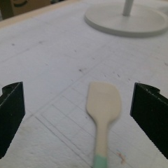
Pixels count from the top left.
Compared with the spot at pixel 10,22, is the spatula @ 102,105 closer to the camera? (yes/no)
Yes.
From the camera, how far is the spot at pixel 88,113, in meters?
About 0.187 m.
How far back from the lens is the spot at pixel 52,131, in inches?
About 6.5 in.
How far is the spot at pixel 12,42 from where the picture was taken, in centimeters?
About 30.2 cm.
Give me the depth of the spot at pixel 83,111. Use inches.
About 7.4 in.
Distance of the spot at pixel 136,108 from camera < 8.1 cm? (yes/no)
No.
